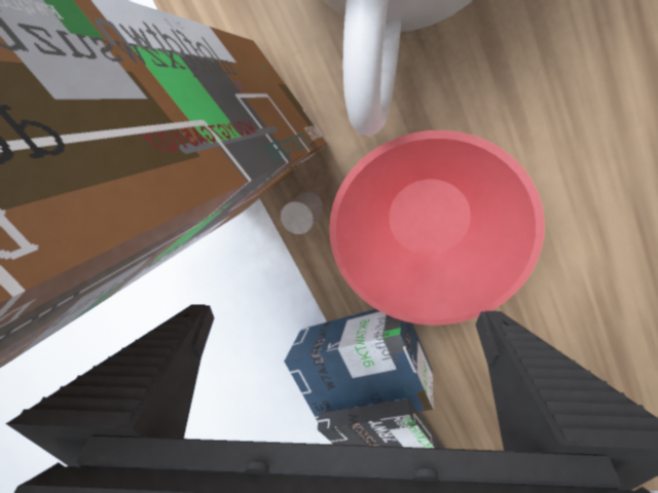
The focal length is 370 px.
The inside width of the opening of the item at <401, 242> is 7.9 cm.
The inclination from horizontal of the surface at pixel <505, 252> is 52°.
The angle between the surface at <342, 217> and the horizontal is 54°.
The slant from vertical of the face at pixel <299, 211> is 90°.
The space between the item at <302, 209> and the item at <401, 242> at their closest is 1.3 cm.
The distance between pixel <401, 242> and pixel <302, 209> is 5.2 cm.
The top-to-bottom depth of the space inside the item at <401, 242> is 2.6 cm.
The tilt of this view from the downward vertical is 26°.
